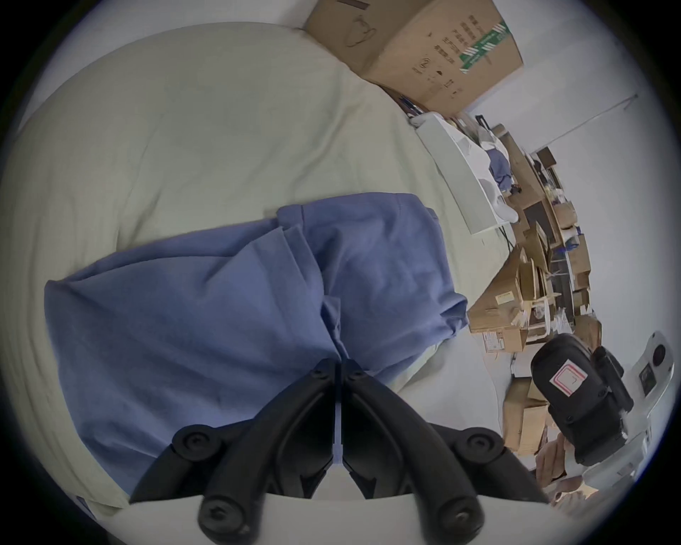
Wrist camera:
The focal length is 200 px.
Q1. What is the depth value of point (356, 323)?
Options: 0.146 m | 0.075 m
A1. 0.146 m

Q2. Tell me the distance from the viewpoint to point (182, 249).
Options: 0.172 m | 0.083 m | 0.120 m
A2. 0.120 m

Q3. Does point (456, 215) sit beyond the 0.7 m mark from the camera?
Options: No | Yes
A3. No

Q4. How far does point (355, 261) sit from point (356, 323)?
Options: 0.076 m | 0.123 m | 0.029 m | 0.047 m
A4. 0.047 m

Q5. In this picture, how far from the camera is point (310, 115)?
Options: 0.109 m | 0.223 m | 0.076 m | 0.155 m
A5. 0.223 m

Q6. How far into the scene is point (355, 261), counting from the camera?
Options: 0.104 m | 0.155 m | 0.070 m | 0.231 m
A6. 0.155 m

